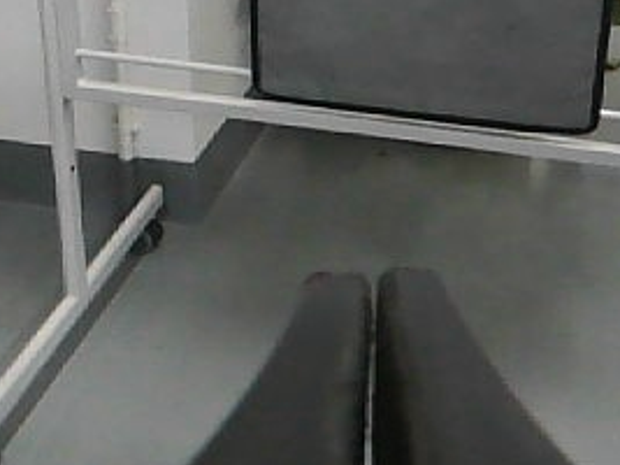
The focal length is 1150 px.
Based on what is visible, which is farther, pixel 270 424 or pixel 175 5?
pixel 175 5

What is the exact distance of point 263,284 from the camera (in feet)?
5.925

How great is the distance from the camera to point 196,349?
65.61 inches

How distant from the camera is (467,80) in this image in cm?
127.4

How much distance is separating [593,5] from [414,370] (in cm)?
115.6

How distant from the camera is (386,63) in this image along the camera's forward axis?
50.84 inches

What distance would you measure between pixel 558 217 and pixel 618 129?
0.684 metres

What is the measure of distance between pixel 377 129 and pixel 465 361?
4.089ft

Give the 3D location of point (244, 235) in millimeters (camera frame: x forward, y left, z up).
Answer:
(1926, 108, -6)

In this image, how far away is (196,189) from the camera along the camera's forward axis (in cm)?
192.6

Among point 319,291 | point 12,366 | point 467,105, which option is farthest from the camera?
point 12,366

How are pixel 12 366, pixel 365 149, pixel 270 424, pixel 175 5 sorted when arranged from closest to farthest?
1. pixel 270 424
2. pixel 12 366
3. pixel 175 5
4. pixel 365 149

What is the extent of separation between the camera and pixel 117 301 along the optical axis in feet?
5.822

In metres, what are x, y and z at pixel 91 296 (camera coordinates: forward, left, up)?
(1.658, 0.305, -0.087)

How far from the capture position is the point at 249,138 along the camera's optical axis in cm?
216.6

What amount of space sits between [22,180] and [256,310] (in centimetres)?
52.5

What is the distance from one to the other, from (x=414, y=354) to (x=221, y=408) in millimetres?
1484

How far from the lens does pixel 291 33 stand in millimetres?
1308

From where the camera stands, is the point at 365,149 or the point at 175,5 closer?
the point at 175,5

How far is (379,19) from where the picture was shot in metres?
1.265

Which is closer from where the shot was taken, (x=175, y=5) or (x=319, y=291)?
(x=319, y=291)

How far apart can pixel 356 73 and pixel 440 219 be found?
2.275 feet

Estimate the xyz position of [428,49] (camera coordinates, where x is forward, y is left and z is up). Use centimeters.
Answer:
(126.7, -13.2, 20.2)
